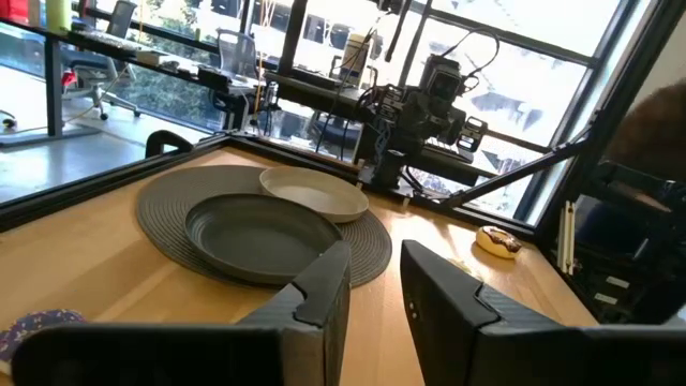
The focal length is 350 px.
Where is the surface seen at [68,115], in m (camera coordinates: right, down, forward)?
(-2.541, -0.742, 3.135)

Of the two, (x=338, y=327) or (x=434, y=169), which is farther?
(x=434, y=169)

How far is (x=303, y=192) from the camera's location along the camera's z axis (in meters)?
0.647

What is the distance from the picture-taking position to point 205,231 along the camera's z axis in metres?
0.413

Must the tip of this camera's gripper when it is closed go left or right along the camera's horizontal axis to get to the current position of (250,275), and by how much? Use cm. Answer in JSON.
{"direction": "left", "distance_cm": 10.8}

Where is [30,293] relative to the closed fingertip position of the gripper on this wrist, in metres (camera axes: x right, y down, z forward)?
(-0.266, 0.059, 0.169)

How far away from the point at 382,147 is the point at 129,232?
49.4 cm

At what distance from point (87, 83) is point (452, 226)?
12.314ft

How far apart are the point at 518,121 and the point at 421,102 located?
3146 millimetres

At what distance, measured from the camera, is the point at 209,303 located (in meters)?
0.325

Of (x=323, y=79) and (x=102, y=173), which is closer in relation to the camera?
(x=102, y=173)

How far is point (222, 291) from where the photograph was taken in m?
0.345

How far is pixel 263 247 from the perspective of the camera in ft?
1.415

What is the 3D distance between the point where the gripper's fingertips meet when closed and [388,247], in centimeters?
43.9

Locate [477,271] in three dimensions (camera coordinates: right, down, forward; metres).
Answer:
(0.211, 0.121, 0.556)

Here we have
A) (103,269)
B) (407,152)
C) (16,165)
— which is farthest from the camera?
(16,165)

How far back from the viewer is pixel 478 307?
0.064 m

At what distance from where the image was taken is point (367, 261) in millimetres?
483

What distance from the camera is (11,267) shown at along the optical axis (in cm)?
29.7

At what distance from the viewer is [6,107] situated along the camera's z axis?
2.993m

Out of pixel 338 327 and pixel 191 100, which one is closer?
pixel 338 327

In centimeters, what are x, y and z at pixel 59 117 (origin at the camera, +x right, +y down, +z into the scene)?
(-230.4, -63.5, 275.7)

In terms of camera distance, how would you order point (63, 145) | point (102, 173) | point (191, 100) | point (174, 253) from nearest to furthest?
point (174, 253) < point (102, 173) < point (63, 145) < point (191, 100)

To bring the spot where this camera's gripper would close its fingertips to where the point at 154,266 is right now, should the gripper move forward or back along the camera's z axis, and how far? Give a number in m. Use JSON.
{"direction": "forward", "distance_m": 0.240}

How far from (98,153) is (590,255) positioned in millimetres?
3241

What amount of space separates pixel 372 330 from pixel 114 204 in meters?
0.351

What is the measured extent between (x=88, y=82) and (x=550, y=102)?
427.7 cm
